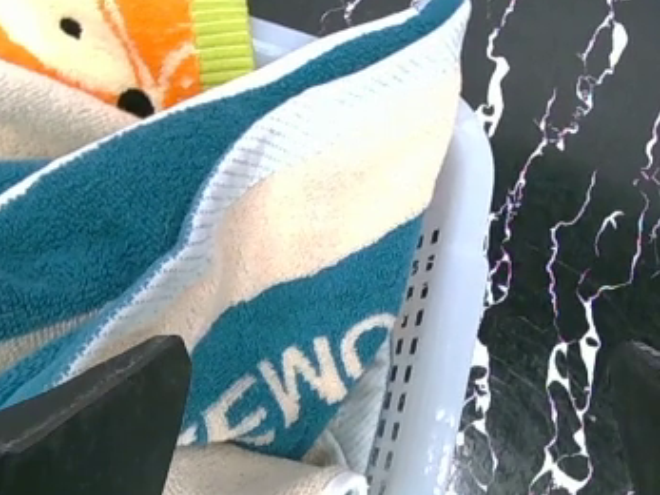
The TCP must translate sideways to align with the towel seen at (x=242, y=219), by 4.6 cm left.
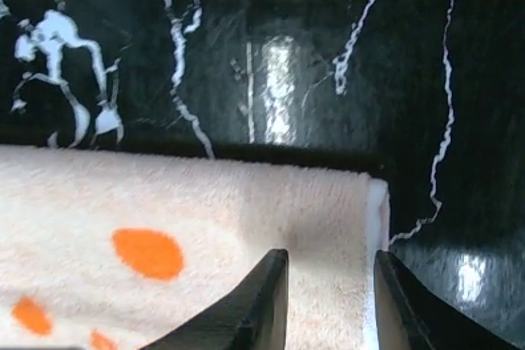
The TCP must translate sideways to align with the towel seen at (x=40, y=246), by 10.3 cm left.
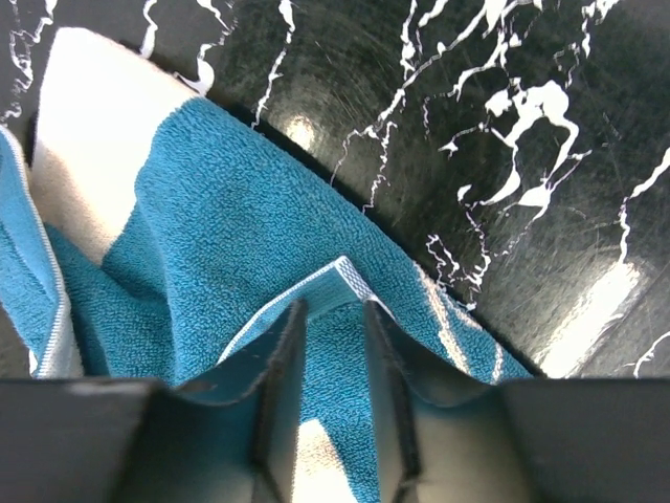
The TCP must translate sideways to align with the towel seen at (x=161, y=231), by 6.1 cm left.
